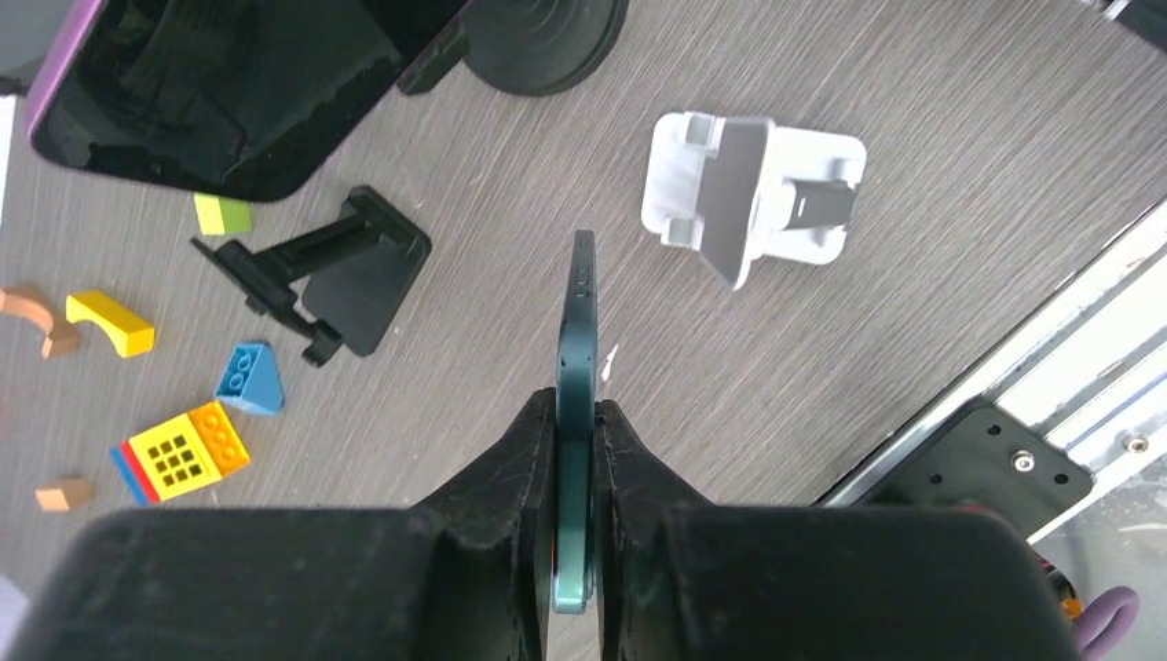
[INFO] the white stand at (752, 185) measured width: 6.1 centimeters
[INFO] longest side of the white stand at (752, 185): 10.8 centimeters
[INFO] far object the black stand at (370, 241) vs the phone at (200, 95): The black stand
[INFO] the white stand at (752, 185) range from camera: 21.7 centimeters
